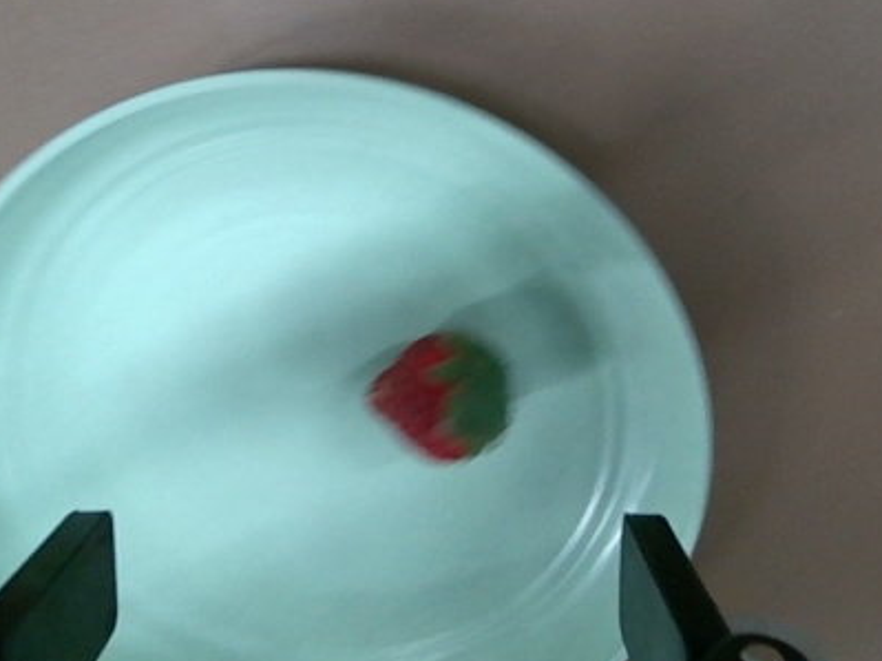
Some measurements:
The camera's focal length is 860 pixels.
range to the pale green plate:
9 in
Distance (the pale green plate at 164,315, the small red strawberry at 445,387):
3 in
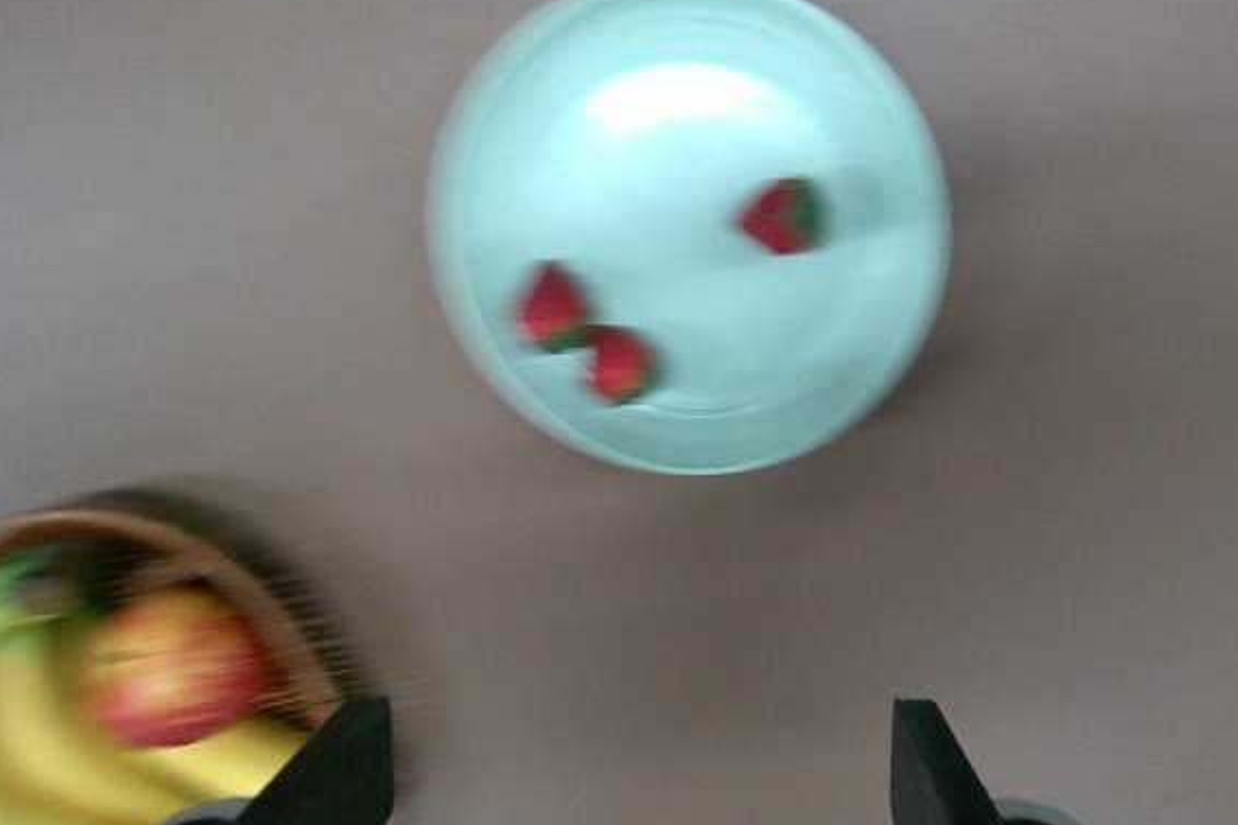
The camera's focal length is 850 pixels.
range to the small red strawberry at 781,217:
13 in
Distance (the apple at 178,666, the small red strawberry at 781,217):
13 in
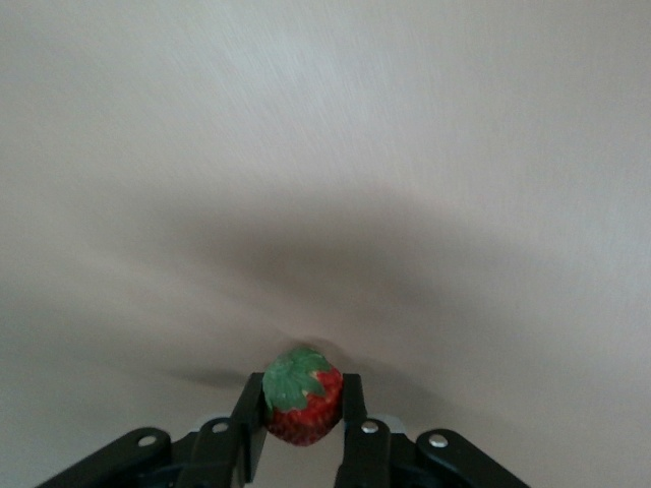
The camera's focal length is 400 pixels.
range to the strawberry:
5 in
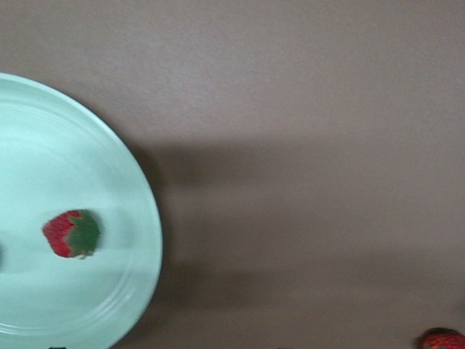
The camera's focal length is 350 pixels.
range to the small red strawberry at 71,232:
9 in
